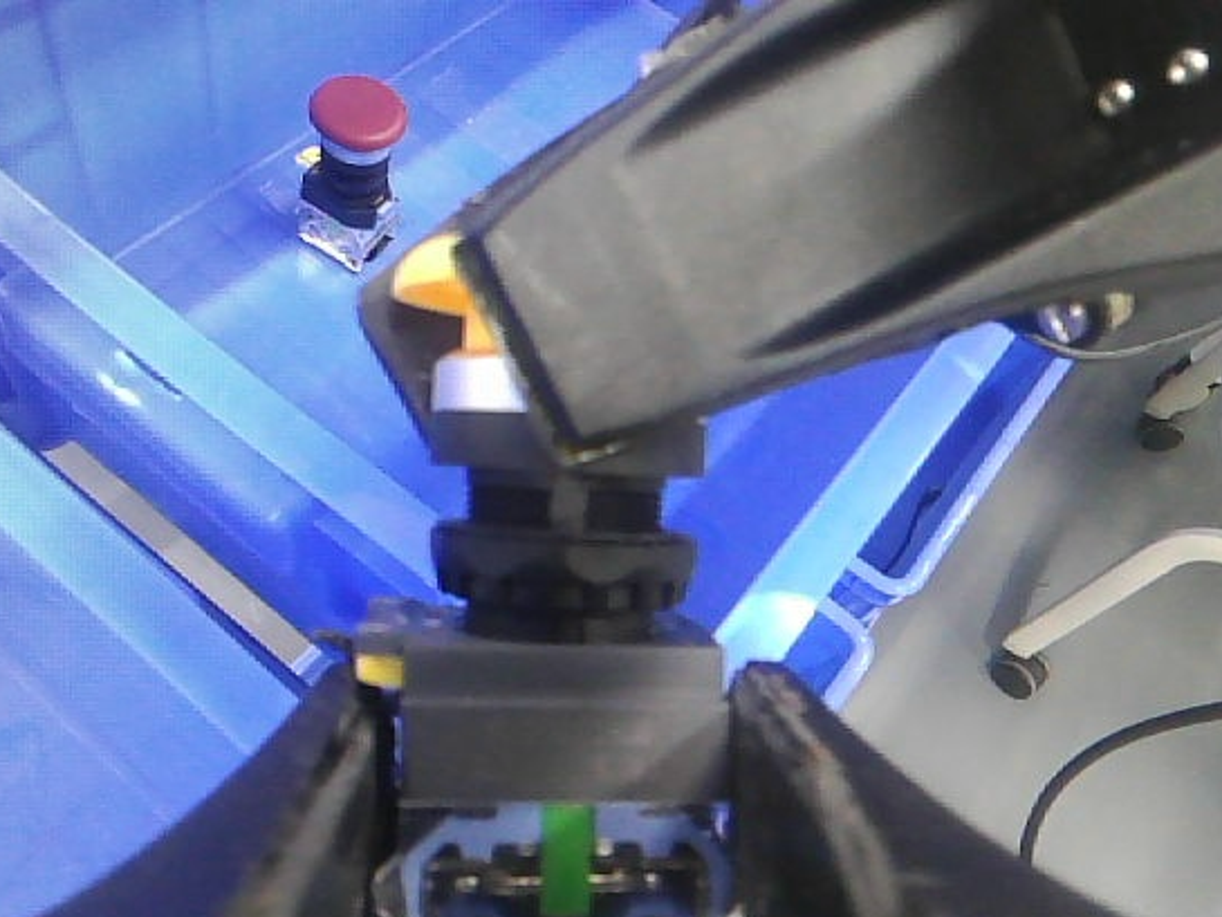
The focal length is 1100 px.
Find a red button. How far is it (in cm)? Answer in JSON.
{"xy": [355, 110], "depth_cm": 43.4}
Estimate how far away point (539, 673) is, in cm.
10.7
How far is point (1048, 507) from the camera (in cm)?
161.4
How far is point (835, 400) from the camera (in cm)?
50.4
